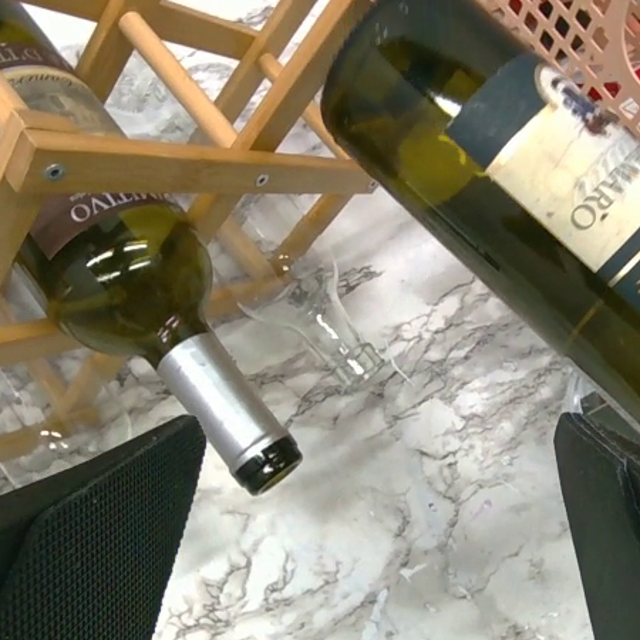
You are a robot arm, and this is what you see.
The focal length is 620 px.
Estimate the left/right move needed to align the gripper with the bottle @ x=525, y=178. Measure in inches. 1.8 inches right
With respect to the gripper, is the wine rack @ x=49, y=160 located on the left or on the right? left
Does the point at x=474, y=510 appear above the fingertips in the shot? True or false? false
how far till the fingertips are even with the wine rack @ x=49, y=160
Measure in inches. about 3.7 inches
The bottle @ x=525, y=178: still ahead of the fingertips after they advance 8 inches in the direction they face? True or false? false
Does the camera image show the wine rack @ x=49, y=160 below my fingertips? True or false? false
